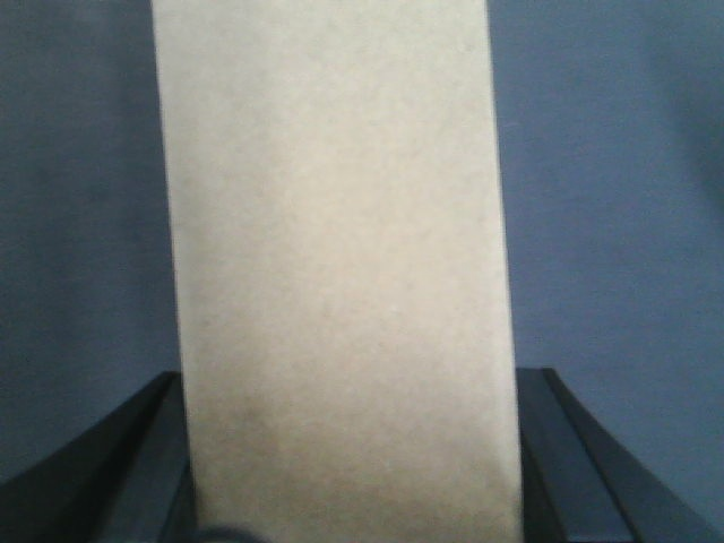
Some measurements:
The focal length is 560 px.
**What distance separates the spot at 615,140 from the camera? Report lengths in millimeters. Answer in a sentence.**
From the viewpoint of this photo, the spot at 615,140 is 426 mm away.

**So how far away from us is the spot at 617,309 in this picture? Report lengths in millimeters. Answer in a sentence.**
The picture puts the spot at 617,309 at a depth of 389 mm.

**Compute the norm of the vector from the spot at 428,259 to the spot at 53,444. Report lengths in millimeters. Answer in a sentence.**
Taking depth into account, the spot at 428,259 and the spot at 53,444 are 314 mm apart.

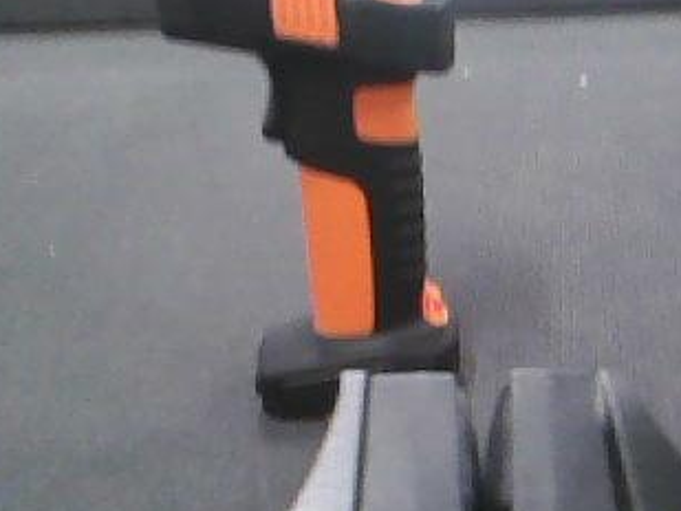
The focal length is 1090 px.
**What distance separates the spot at 76,340 from the camera? Report lengths in millimeters. Answer in a sentence.**
From the viewpoint of this photo, the spot at 76,340 is 500 mm away.

**So how far away from us is the spot at 53,249 in this picture? Report lengths in millimeters. Answer in a sentence.**
The picture puts the spot at 53,249 at a depth of 594 mm.

**Compute the norm of the vector from the spot at 53,249 to the spot at 199,115. Report lengths in millimeters. Answer in a sentence.**
Taking depth into account, the spot at 53,249 and the spot at 199,115 are 209 mm apart.

